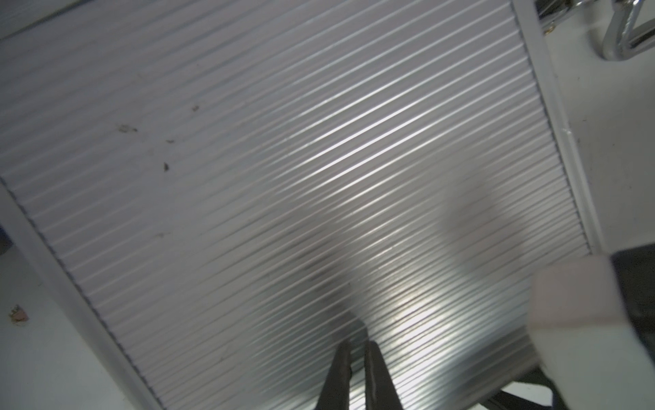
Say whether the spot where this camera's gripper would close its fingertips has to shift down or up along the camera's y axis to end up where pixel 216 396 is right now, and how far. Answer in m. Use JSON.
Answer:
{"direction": "down", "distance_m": 0.024}

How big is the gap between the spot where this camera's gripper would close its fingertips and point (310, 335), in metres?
0.011

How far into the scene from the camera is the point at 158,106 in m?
0.081

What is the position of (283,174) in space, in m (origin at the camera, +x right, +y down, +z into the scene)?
(-0.020, -0.012, 0.089)

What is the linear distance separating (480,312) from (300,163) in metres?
0.103

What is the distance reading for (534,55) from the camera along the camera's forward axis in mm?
94

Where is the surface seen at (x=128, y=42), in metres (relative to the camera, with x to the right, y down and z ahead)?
(-0.070, -0.053, 0.078)

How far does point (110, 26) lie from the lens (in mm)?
77

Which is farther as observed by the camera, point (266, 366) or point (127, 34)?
point (266, 366)

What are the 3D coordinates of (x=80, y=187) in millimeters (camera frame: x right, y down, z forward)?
(-91, -7, 82)

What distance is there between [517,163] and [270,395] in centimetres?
14.3

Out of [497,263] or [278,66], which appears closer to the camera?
[278,66]

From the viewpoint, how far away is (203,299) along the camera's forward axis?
0.300 ft

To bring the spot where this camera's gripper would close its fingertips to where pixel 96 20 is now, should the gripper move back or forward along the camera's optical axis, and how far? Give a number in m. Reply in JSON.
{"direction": "back", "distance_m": 0.019}

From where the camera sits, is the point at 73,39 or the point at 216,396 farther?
the point at 216,396

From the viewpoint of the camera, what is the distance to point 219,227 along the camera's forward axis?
8.9 centimetres

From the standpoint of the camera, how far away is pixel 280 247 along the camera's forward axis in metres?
0.092

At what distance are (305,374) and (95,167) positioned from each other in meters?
0.110

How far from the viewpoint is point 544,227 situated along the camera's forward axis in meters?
0.104

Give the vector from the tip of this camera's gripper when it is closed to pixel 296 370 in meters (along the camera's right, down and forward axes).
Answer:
(-0.017, 0.015, 0.004)

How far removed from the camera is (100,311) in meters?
0.088

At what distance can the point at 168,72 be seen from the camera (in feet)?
0.263

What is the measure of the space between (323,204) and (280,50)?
5.5 cm

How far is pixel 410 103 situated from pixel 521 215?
69 mm

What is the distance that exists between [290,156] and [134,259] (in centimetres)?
7.0
